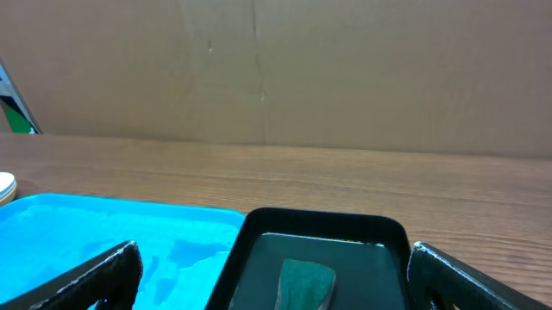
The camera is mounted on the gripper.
Give me the depth of the spot at pixel (13, 149). Answer in m. Return JSON.
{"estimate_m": 0.715}
Tell me which of the spot at pixel (306, 212) and the spot at pixel (545, 183) sits nearer to the lens. Return JSON.
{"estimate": "spot at pixel (306, 212)"}
Which one is more in the foreground, the spot at pixel (355, 92) or the spot at pixel (41, 264)? Return JSON.
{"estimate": "spot at pixel (41, 264)"}
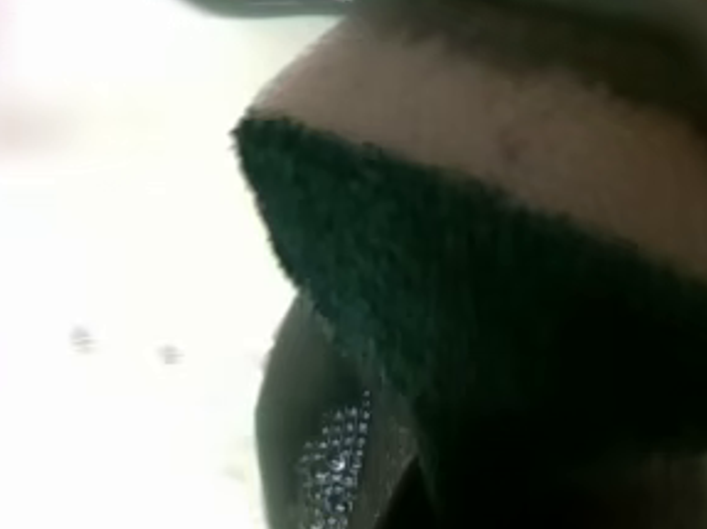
Give me the depth of the spot at pixel (65, 175). Answer in m. Return JSON.
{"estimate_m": 0.110}
Tell me which of the spot at pixel (218, 8) and the spot at pixel (151, 436) sits nearer to the lens. Return JSON.
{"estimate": "spot at pixel (218, 8)"}
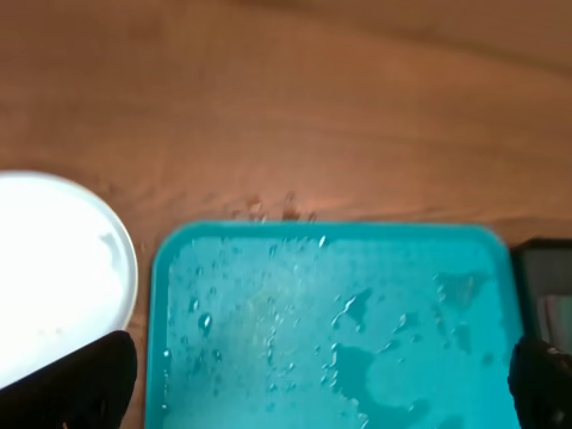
Give me the depth of the spot at pixel (551, 47). Answer in m. Return JSON.
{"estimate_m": 0.599}
Tell me which of the spot at pixel (12, 273) and the spot at pixel (390, 230) sits nearer to the lens. Return JSON.
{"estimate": "spot at pixel (12, 273)"}
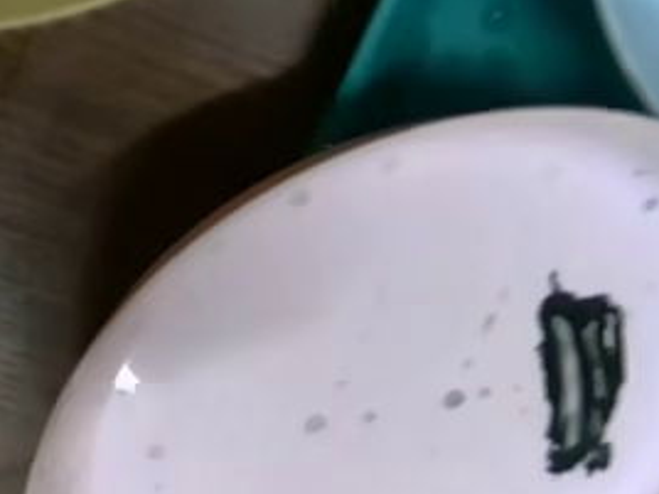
Give me the depth of the spot at pixel (102, 11). Answer in m. Return JSON.
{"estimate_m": 0.156}
Tell me which of the spot at pixel (490, 352) and the spot at pixel (121, 28) sits nearer to the lens. Return JSON.
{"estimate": "spot at pixel (121, 28)"}
